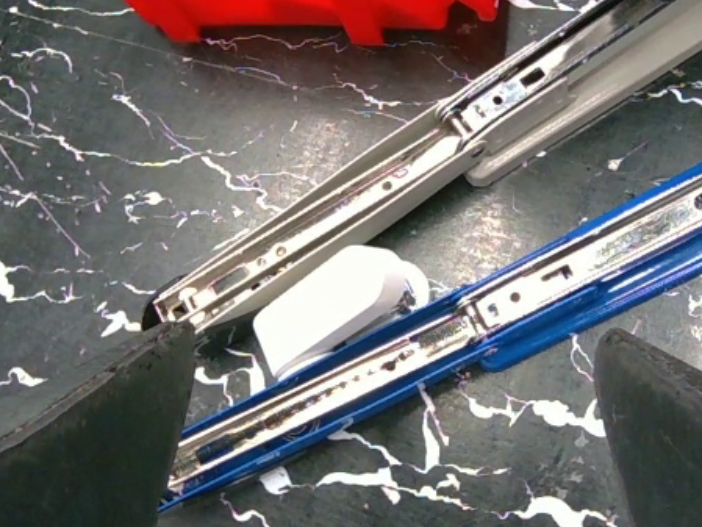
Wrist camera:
<question>How far back from the lens is the spot at (255, 110)?</question>
<answer>0.305 m</answer>
<question>Tell me the depth offset from the spot at (77, 518) to the spot at (613, 240).</question>
<answer>0.119 m</answer>
<question>I want to know how far the spot at (108, 171) is from the camera.</question>
<answer>0.320 m</answer>
<question>Report the depth value at the spot at (377, 99).</question>
<answer>0.289 m</answer>
